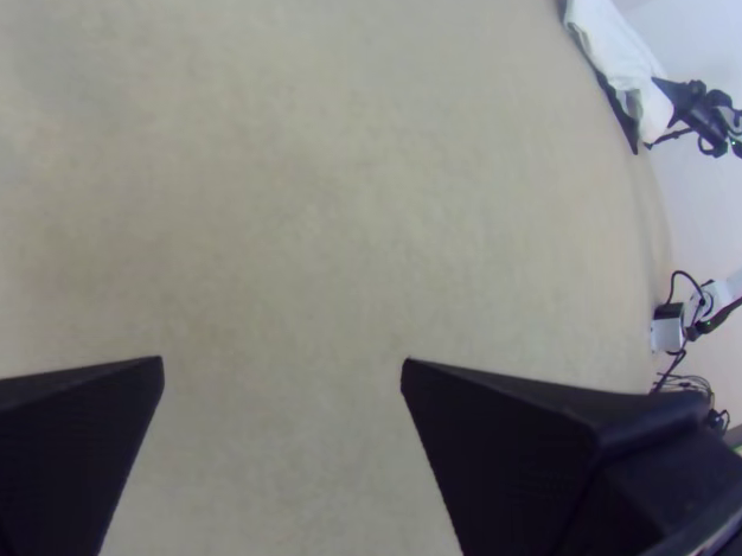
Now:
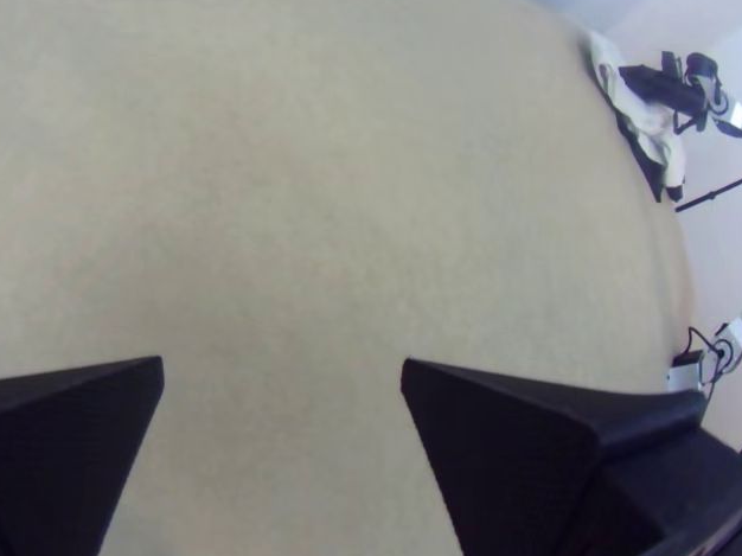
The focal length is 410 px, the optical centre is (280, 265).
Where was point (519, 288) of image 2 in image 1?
[534, 280]
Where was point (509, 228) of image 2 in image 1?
[523, 218]
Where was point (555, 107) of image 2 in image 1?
[548, 68]
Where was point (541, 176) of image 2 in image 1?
[544, 152]
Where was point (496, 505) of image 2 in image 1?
on the gripper
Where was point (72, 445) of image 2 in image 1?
on the gripper
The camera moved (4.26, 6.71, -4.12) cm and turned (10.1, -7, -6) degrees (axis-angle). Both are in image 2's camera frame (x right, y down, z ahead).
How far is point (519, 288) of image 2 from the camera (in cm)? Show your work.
In image 1: (534, 280)
Lens distortion: too large to triangulate
Estimated depth: about 30.3 cm
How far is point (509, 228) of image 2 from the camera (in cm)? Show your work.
In image 1: (523, 218)
Lens distortion: too large to triangulate
Estimated depth: about 31.7 cm
